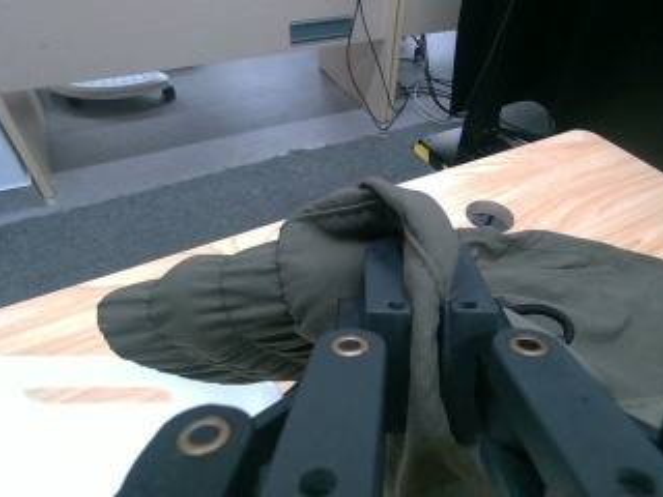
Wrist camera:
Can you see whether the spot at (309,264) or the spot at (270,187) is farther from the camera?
The spot at (270,187).
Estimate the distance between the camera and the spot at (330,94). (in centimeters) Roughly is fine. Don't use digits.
One hundred ninety-two centimetres.
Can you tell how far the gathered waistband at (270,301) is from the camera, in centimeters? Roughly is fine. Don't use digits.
Thirteen centimetres.
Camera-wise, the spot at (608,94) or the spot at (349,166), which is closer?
The spot at (608,94).
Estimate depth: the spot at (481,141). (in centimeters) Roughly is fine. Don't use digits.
One hundred fifty-four centimetres.
